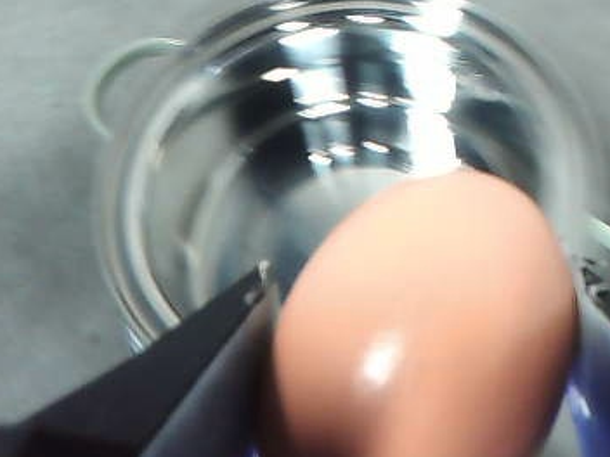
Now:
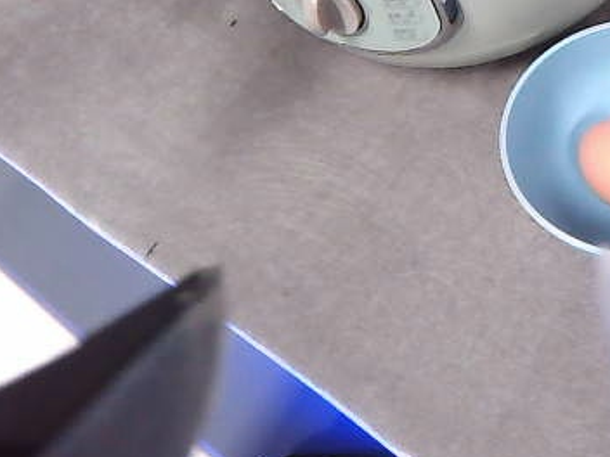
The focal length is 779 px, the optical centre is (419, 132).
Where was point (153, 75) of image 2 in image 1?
out of view
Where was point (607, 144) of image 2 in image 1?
out of view
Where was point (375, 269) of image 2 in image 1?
out of view
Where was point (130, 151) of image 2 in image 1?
out of view
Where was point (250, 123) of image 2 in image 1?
out of view
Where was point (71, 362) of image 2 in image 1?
on the gripper
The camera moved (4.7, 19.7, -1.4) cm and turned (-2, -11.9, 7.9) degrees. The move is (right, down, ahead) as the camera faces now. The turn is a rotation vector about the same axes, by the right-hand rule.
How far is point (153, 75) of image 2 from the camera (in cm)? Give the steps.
Match in image 1: out of view, so can't triangulate
Depth by eye ≈ 50.7 cm
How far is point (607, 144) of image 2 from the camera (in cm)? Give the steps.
Match in image 1: out of view, so can't triangulate
Depth by eye ≈ 36.7 cm
